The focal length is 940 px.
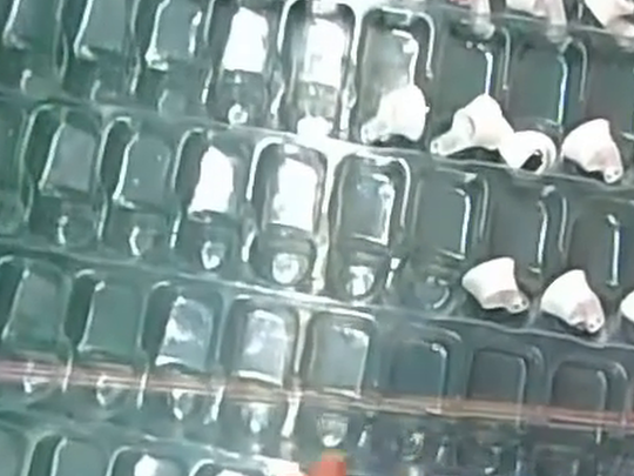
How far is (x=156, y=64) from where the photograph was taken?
0.312m

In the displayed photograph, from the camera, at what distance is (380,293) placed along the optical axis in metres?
0.291

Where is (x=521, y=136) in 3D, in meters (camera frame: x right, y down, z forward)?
(0.067, -0.033, 0.303)

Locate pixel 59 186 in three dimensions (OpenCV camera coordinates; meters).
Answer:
(-0.084, -0.017, 0.308)

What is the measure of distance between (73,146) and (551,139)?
0.155m

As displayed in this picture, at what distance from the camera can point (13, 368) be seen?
0.313 metres

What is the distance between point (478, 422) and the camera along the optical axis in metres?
0.299

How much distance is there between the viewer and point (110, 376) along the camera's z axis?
310mm

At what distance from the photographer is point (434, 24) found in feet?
0.968

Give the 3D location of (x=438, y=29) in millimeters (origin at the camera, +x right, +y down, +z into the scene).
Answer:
(39, -67, 296)

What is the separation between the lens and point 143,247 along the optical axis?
0.315 m

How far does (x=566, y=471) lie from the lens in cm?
29.6

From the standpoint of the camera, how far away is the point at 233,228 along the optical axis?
304mm

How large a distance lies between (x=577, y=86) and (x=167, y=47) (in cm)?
13.6
